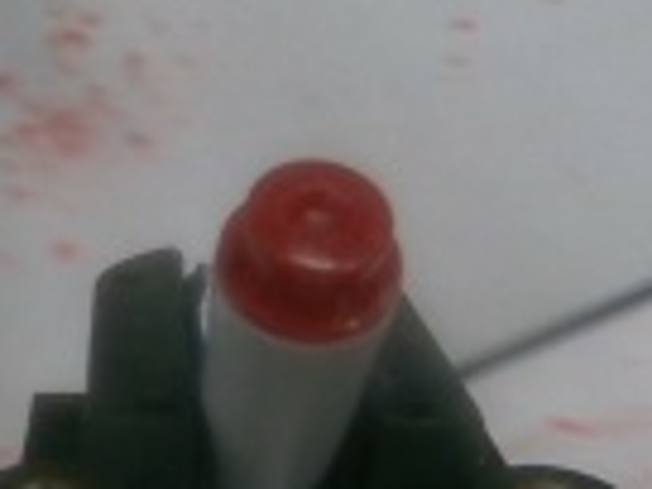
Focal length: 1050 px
What's the z-distance of pixel (544, 390) from the camera? 19.3 centimeters
What's the z-distance of the red-capped white marker at (290, 385) from the camera? 7.5 centimeters
What's the z-distance of pixel (64, 45) from the camera? 23.7 centimeters
What's the z-distance of pixel (131, 448) from the camera? 7.8 centimeters
What's the z-distance of pixel (299, 270) from the camera? 6.9 centimeters
What's the z-distance of pixel (544, 376) from the camera? 19.5 centimeters
